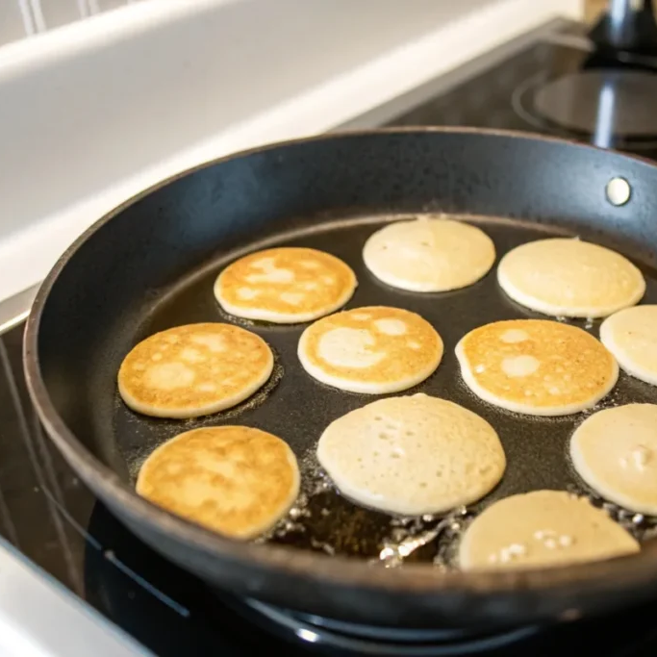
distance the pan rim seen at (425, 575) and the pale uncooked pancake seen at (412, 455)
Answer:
15.0 cm
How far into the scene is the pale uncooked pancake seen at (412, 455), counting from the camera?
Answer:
57.8 cm
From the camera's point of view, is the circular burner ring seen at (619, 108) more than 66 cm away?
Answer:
yep
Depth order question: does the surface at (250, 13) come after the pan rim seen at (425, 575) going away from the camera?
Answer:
yep
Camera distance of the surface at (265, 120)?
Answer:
83.8 cm
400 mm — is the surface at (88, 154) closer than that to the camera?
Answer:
nope
